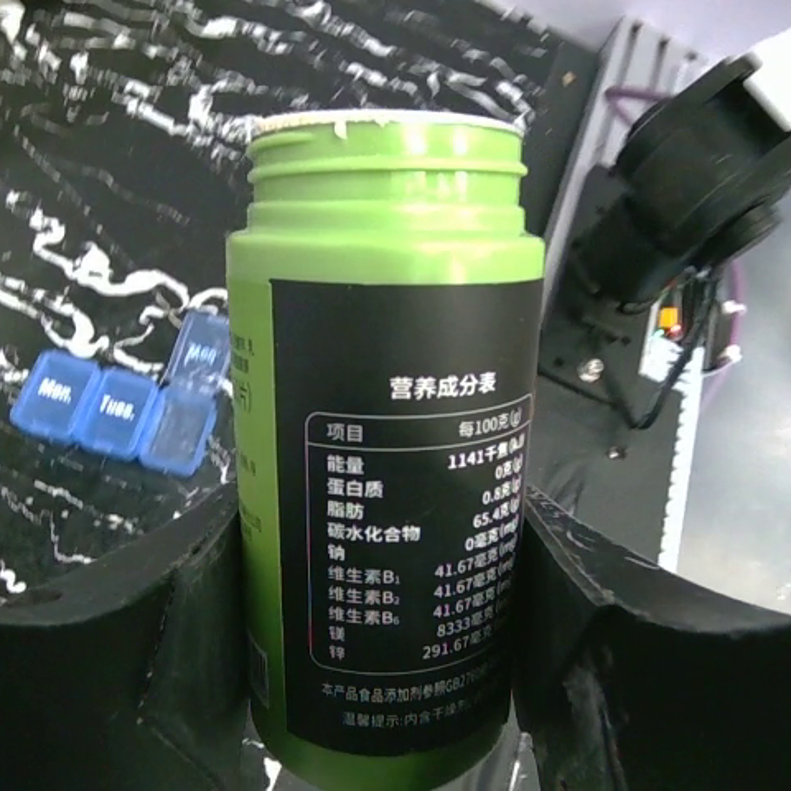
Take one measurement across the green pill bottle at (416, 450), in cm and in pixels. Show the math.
Physical size ≈ 4.3 cm
Opposite edges: (238, 450), (524, 450)
Size in pixels = 524 − 238 = 286 px
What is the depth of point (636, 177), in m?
0.334
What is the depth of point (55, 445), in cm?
30.7
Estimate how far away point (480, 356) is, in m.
0.085
